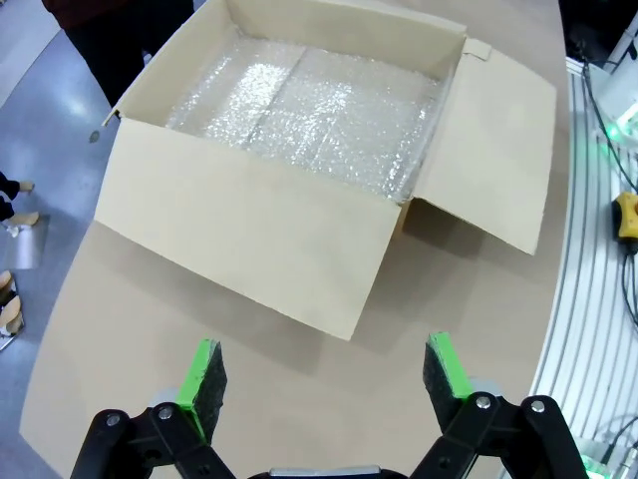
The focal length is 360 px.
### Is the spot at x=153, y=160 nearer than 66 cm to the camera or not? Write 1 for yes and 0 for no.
1

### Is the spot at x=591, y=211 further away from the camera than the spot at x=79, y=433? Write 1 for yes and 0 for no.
1

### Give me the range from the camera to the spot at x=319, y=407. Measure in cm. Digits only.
34.3

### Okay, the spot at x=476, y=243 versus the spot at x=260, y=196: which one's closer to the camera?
spot at x=260, y=196

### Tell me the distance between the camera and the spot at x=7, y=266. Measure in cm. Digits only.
153.1

